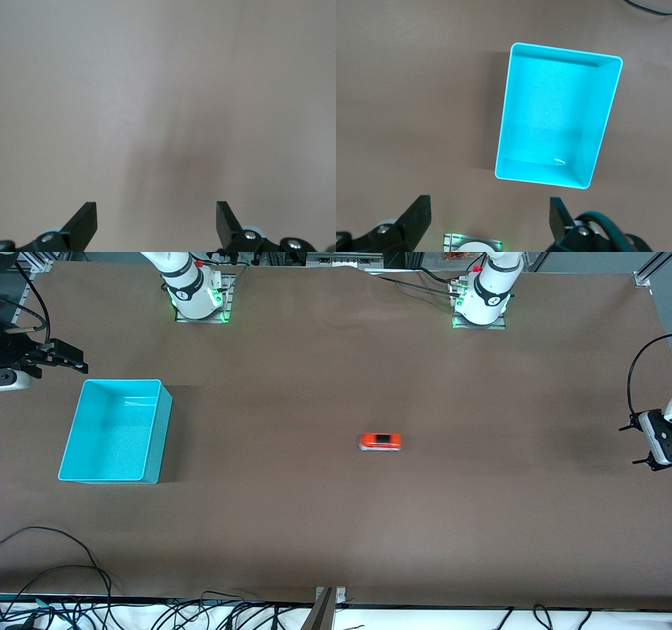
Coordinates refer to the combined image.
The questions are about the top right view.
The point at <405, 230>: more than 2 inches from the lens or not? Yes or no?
yes
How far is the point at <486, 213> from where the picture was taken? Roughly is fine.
0.66 metres
